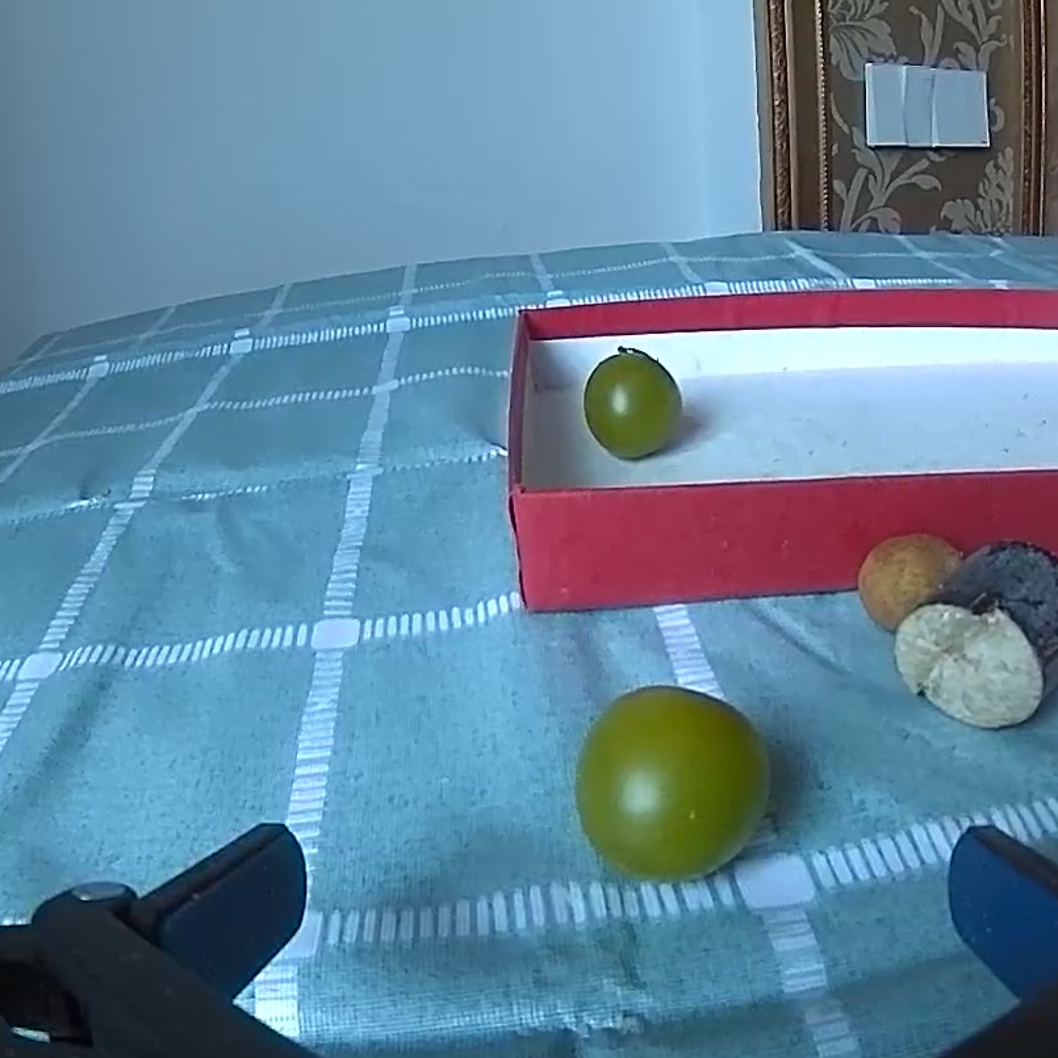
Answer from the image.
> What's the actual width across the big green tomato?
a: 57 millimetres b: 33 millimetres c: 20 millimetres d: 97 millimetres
b
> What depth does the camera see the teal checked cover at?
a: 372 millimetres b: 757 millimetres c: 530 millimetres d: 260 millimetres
d
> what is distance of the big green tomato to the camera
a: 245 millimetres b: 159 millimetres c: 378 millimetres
b
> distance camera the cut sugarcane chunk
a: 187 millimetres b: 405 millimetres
a
